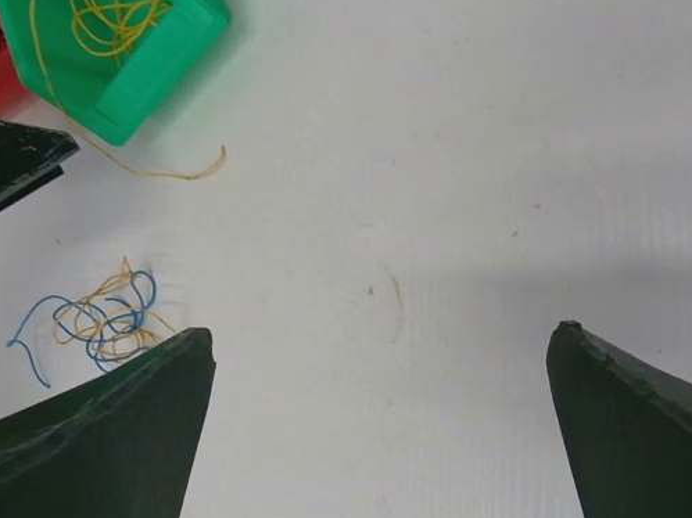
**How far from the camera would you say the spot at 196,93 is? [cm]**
about 40.6 cm

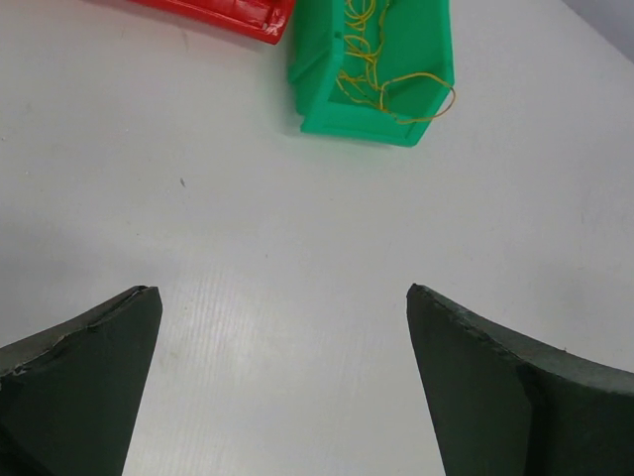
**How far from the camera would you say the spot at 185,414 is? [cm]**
about 31.7 cm

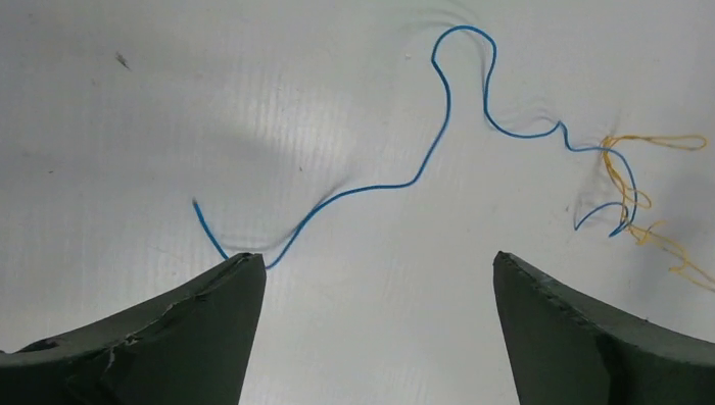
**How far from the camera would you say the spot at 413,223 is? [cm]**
about 27.8 cm

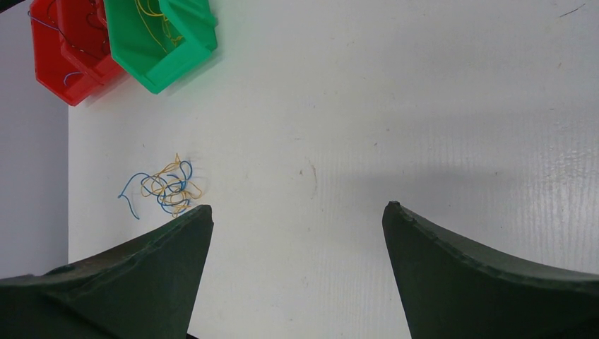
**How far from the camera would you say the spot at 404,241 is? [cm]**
about 11.8 cm

